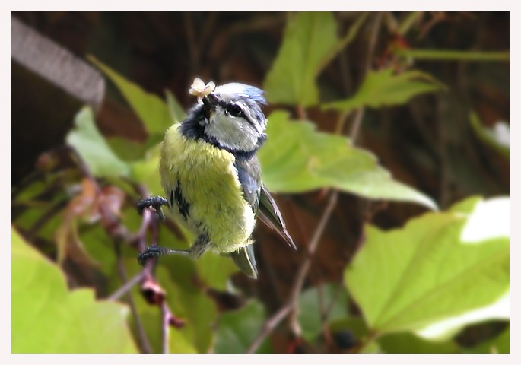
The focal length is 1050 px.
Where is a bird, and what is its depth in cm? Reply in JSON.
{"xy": [218, 175], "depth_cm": 46.1}
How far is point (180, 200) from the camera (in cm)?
45.6
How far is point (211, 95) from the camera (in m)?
0.439
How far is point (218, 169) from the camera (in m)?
0.455
